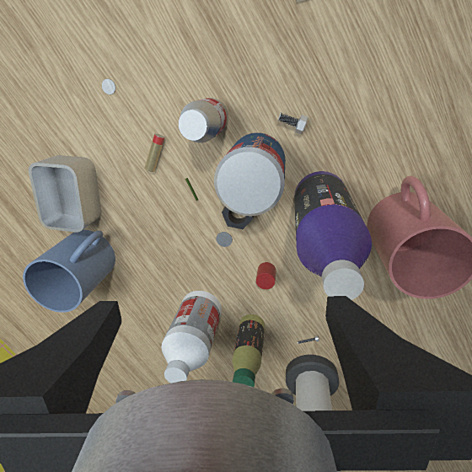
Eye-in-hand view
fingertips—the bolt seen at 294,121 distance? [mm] 330
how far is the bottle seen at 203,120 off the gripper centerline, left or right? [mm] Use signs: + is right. -32
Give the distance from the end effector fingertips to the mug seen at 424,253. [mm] 397
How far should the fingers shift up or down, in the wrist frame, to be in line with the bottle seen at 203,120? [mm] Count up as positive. 43
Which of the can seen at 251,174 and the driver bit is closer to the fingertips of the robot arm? can
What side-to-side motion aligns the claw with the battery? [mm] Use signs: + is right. -108
